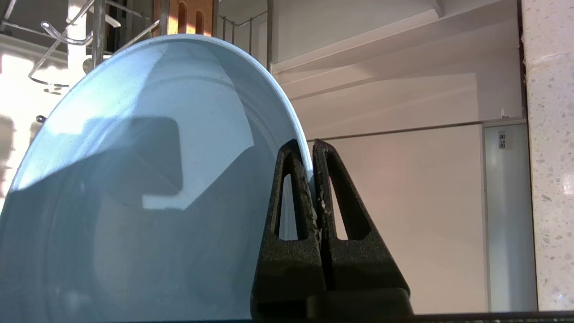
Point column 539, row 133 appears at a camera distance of 24 centimeters.
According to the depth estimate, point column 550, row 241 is 24 centimeters from the camera.
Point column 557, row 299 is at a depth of 24 centimeters.
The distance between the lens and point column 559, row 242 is 23 centimeters.
